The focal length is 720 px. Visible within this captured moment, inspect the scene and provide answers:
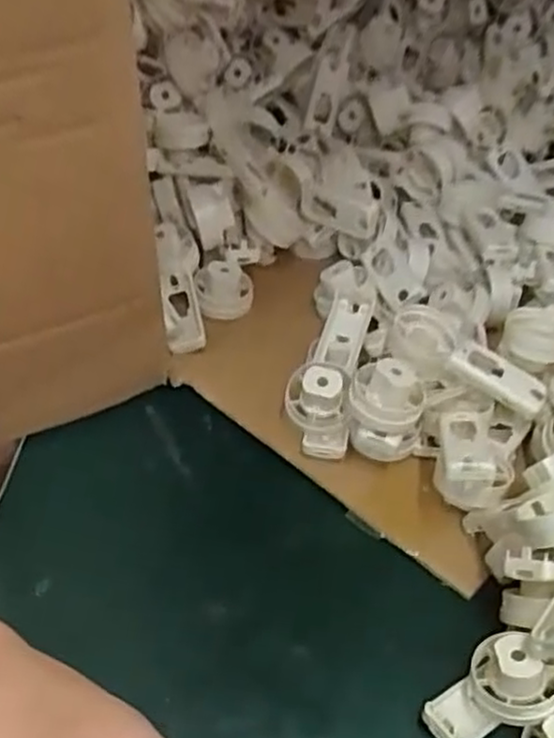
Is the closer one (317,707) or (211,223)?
(317,707)

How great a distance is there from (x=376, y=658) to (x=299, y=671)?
3.8 centimetres

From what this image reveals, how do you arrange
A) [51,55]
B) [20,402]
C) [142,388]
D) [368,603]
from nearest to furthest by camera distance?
[51,55], [368,603], [20,402], [142,388]

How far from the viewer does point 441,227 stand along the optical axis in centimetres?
55.0

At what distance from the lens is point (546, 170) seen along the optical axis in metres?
0.635

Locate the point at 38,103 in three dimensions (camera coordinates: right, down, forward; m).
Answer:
(-0.093, -0.099, 0.301)

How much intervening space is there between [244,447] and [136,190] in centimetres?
15.1

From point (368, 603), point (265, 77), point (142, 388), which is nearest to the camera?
point (368, 603)

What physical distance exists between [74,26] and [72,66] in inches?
0.54

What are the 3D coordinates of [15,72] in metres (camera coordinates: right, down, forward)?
(-0.098, -0.106, 0.292)

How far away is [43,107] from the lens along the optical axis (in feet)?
0.994

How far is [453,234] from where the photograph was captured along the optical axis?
0.550 metres

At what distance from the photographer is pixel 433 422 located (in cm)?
40.1

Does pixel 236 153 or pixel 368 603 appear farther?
pixel 236 153

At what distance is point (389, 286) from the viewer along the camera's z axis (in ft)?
1.645

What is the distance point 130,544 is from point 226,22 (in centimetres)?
43.5

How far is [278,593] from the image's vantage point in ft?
1.147

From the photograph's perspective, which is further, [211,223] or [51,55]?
[211,223]

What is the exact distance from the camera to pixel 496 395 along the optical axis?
406 millimetres

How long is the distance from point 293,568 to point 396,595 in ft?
0.179

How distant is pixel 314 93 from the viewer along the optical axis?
0.626m

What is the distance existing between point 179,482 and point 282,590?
0.087 meters

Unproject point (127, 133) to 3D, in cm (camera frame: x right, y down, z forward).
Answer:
(-6.4, -9.6, 33.0)
